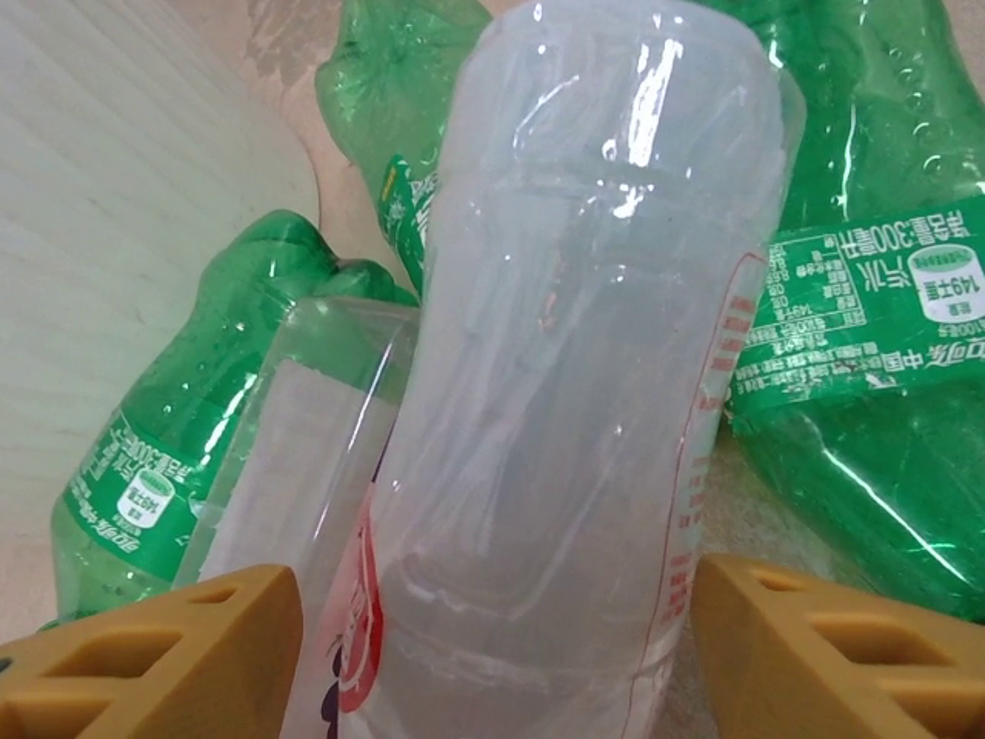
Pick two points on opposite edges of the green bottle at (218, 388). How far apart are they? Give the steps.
Physical size ~ 12.1 cm
Endpoints: (57, 591), (328, 250)
Size in the image = sqrt((328 - 57)**2 + (591 - 250)**2) = 436 px
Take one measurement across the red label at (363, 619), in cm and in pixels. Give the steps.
Physical size ~ 2.6 cm
Endpoints: (356, 708), (371, 538)
Size in the image = sqrt((371 - 356)**2 + (708 - 538)**2) = 171 px
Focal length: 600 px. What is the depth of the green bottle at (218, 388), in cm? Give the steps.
Distance = focal length * physical size / size in the image = 600 * 12.1 / 436 = 16.7 cm
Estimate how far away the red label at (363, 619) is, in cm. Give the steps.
Distance = focal length * physical size / size in the image = 600 * 2.6 / 171 = 9.1 cm
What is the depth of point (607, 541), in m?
0.084
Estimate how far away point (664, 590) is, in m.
0.087
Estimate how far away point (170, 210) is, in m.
0.181
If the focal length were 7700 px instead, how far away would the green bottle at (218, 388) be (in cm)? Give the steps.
Distance = focal length * physical size / size in the image = 7700 * 12.1 / 436 = 213.7 cm
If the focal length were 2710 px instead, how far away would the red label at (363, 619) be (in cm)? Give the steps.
Distance = focal length * physical size / size in the image = 2710 * 2.6 / 171 = 41.2 cm
